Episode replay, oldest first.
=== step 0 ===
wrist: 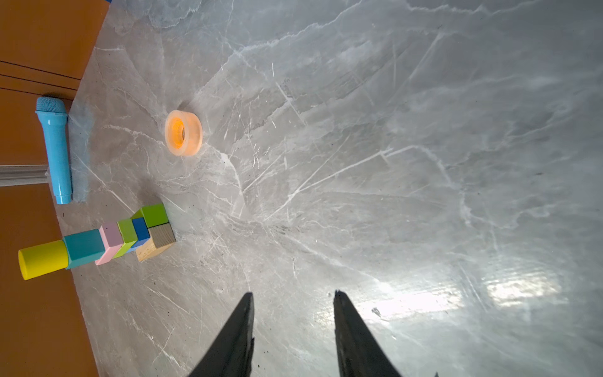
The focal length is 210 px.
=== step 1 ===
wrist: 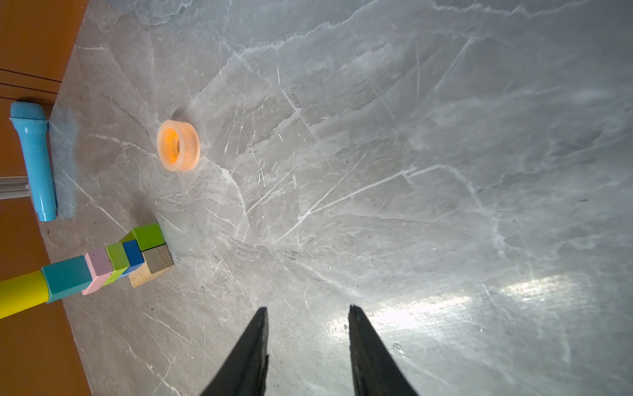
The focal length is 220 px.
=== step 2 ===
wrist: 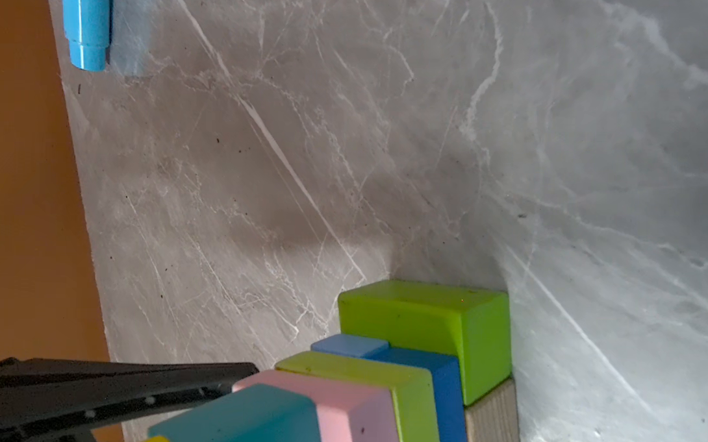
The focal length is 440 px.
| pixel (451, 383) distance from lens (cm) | 12.8 |
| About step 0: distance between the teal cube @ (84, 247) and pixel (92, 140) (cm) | 30.5 |
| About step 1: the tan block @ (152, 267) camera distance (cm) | 27.8 |
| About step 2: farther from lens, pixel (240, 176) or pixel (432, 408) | pixel (240, 176) |
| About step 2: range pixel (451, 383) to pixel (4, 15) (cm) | 66.7 |
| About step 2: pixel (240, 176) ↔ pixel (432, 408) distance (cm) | 20.4 |
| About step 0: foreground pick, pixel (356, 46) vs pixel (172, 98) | pixel (356, 46) |
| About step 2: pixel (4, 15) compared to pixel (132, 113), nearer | pixel (132, 113) |
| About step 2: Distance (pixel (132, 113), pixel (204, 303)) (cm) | 17.5 |
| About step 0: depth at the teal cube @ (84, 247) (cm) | 24.7 |
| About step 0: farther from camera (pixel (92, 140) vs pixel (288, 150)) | pixel (92, 140) |
